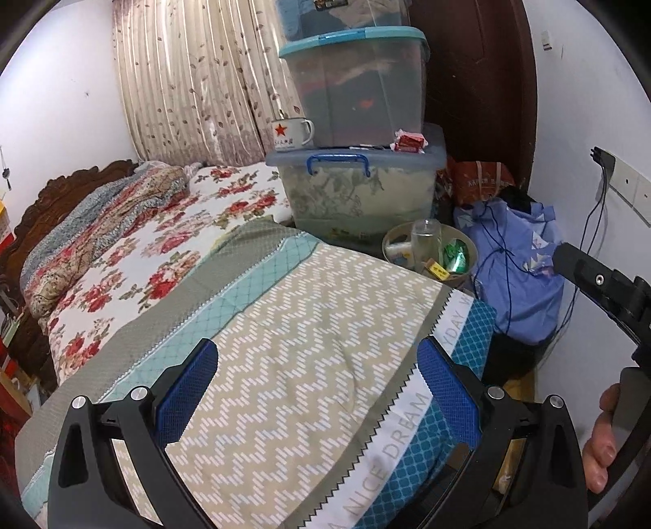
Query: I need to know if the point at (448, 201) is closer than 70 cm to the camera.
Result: No.
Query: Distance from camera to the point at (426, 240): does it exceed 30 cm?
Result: Yes.
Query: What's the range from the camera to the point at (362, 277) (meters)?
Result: ~0.461 m.
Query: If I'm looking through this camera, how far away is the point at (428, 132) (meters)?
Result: ~0.662 m.
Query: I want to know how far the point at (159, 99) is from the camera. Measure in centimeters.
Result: ~127.7 cm.
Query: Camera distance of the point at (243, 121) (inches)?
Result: ~49.1 in.
